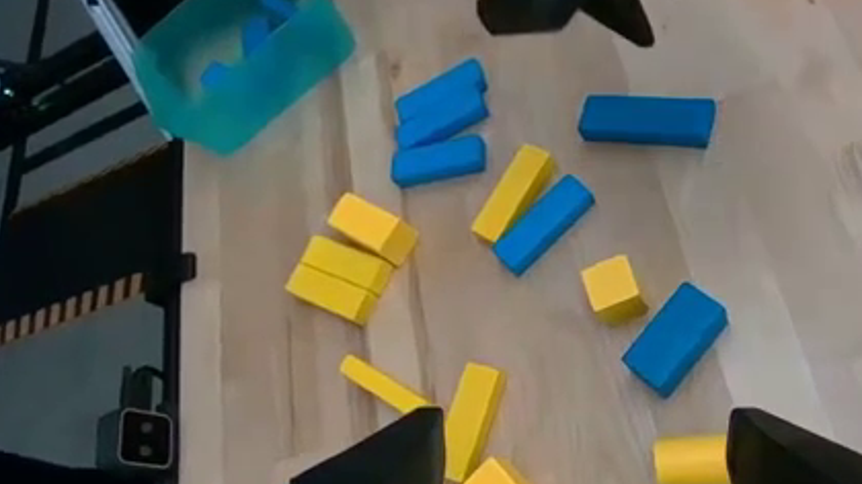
Input: A curtain drawn sideways across the camera's view hides the blue block at (x=686, y=325) sooner than the short yellow block at (x=368, y=224). Was it drawn from the left or right?
Output: right
Input: If a flashlight at the blue block at (x=686, y=325) were aimed straight at the short yellow block at (x=368, y=224), which way across the photo would its beam point, right or left?
Output: left
